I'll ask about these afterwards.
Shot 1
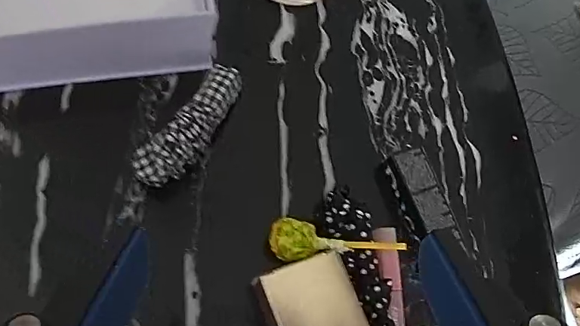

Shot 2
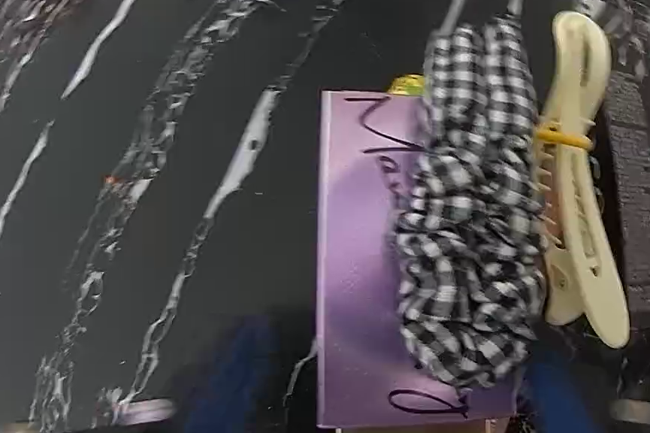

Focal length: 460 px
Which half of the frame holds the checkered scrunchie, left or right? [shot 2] right
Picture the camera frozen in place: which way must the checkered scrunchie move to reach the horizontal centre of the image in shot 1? right
